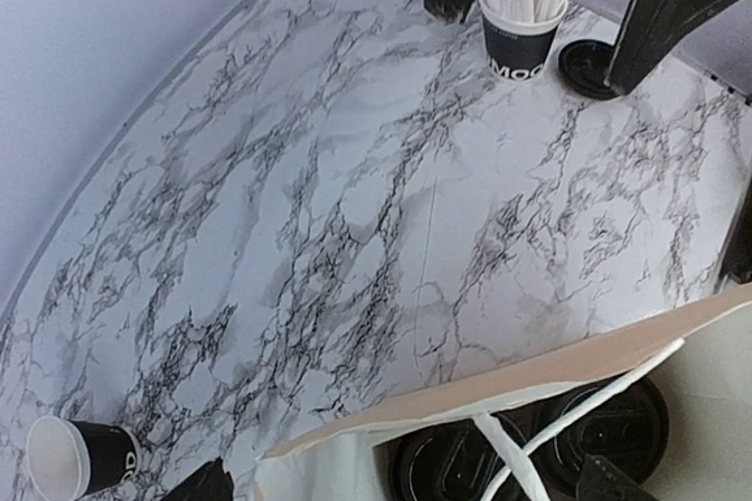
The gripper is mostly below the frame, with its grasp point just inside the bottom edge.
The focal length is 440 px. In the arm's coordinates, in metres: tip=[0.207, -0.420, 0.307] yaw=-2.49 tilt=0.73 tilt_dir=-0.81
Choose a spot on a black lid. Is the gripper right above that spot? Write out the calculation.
Black lid: pixel (441, 467)
Going straight down, the gripper lands at: (431, 431)
Error right in the image ~ 0.005 m
Error up in the image ~ -0.021 m
Image right, in the arm's axes = (cos(yaw), sin(yaw)) = (cos(-2.49), sin(-2.49)) = (-0.795, -0.606)
Image up, in the arm's axes = (-sin(yaw), cos(yaw)) = (0.606, -0.795)
Move = error right * image right + error up * image up = 0.005 * (-0.795, -0.606) + (-0.021) * (0.606, -0.795) = (-0.017, 0.014) m
Target = tip + move = (0.207, -0.420) + (-0.017, 0.014) = (0.190, -0.406) m
Length of the move = sqrt((-0.017)**2 + 0.014**2) = 0.022 m
Lined up (within 0.02 m)? 0.022 >= 0.02, so no
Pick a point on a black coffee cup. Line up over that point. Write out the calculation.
Black coffee cup: pixel (77, 460)
Going straight down, the gripper lands at: (431, 431)
Error right in the image ~ -0.315 m
Error up in the image ~ -0.057 m
Image right, in the arm's axes = (cos(yaw), sin(yaw)) = (cos(-2.49), sin(-2.49)) = (-0.795, -0.606)
Image up, in the arm's axes = (-sin(yaw), cos(yaw)) = (0.606, -0.795)
Move = error right * image right + error up * image up = -0.315 * (-0.795, -0.606) + (-0.057) * (0.606, -0.795) = (0.216, 0.236) m
Target = tip + move = (0.207, -0.420) + (0.216, 0.236) = (0.423, -0.184) m
Length of the move = sqrt(0.216**2 + 0.236**2) = 0.320 m
Lined up to begin with (within 0.02 m)? 0.320 >= 0.02, so no
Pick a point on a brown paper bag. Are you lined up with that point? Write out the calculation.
Brown paper bag: pixel (731, 474)
Going straight down, the gripper lands at: (431, 431)
Error right in the image ~ 0.166 m
Error up in the image ~ -0.038 m
Image right, in the arm's axes = (cos(yaw), sin(yaw)) = (cos(-2.49), sin(-2.49)) = (-0.795, -0.606)
Image up, in the arm's axes = (-sin(yaw), cos(yaw)) = (0.606, -0.795)
Move = error right * image right + error up * image up = 0.166 * (-0.795, -0.606) + (-0.038) * (0.606, -0.795) = (-0.155, -0.070) m
Target = tip + move = (0.207, -0.420) + (-0.155, -0.070) = (0.052, -0.490) m
Length of the move = sqrt((-0.155)**2 + (-0.070)**2) = 0.170 m
Lined up (within 0.02 m)? 0.170 >= 0.02, so no
